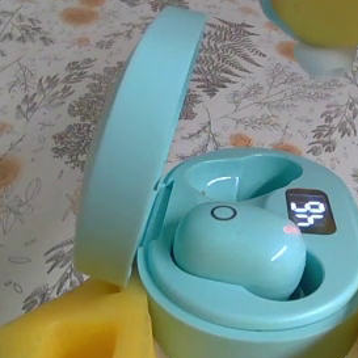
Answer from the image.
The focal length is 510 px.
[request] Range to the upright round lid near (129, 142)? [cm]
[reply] 6.6 centimetres.
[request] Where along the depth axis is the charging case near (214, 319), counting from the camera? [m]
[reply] 0.071 metres.
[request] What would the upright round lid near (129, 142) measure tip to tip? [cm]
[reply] 4.2 centimetres.
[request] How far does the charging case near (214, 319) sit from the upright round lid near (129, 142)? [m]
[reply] 0.028 metres.
